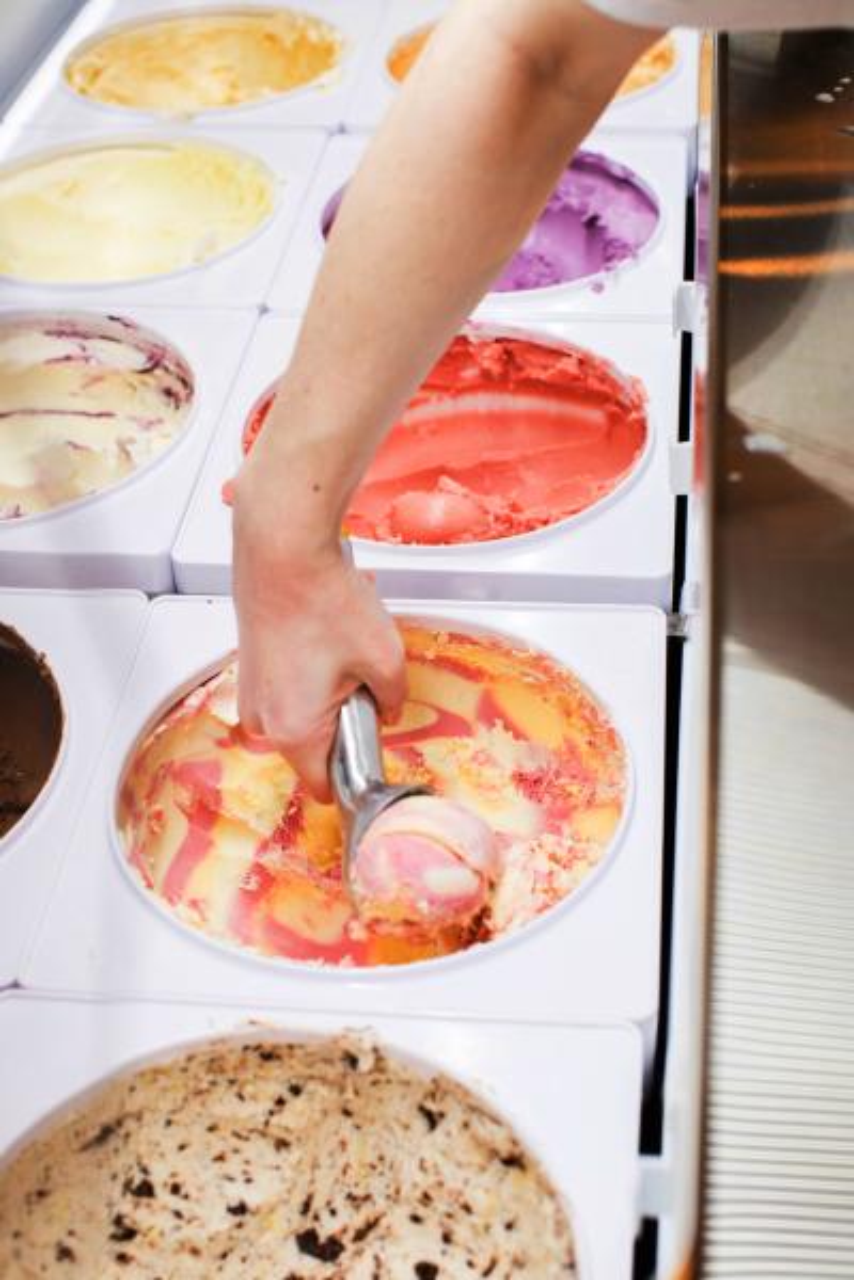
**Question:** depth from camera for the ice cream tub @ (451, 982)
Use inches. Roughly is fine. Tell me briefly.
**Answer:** The ice cream tub @ (451, 982) lies at roughly 35 in from the camera.

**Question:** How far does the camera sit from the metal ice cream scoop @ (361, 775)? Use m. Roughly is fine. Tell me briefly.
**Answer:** The metal ice cream scoop @ (361, 775) lies at roughly 0.91 m from the camera.

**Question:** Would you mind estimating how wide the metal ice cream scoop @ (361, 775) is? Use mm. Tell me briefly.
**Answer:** The true width of the metal ice cream scoop @ (361, 775) is 43 mm.

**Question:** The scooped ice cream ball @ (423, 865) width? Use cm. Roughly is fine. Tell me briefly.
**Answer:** The physical width of the scooped ice cream ball @ (423, 865) comes out to 7 cm.

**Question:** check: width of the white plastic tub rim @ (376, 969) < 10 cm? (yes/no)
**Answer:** no

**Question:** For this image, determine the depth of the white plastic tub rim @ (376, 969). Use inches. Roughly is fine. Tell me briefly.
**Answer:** The camera is separated from the white plastic tub rim @ (376, 969) by 35 in.

